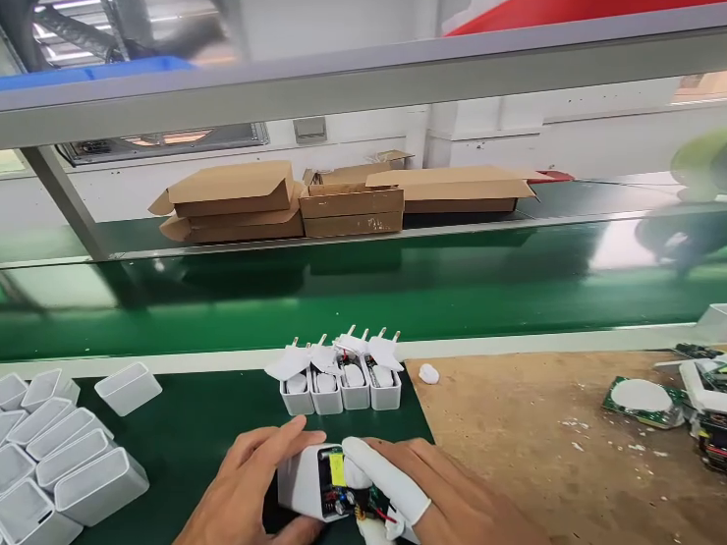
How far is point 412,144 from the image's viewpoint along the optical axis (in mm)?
1960

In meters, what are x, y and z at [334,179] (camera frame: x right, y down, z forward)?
(-0.153, -0.657, 1.673)

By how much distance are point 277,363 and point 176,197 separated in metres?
0.564

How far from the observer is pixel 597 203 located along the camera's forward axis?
1.130m

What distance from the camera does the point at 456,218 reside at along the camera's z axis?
971 mm

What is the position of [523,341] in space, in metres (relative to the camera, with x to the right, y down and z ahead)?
(0.206, 0.118, 0.517)

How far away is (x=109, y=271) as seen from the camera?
84.3cm

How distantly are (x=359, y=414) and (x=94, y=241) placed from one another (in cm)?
80.8

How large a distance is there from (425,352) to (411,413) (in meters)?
0.106

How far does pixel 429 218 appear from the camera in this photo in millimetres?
962

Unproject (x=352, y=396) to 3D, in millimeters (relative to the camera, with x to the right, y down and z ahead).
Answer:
(-17, 176, 386)

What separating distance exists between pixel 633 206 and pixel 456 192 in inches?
21.26

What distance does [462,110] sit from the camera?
1.656m

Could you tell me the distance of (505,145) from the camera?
1.872 meters

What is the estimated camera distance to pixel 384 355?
1.273 ft

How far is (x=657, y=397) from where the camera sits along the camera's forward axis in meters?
0.411
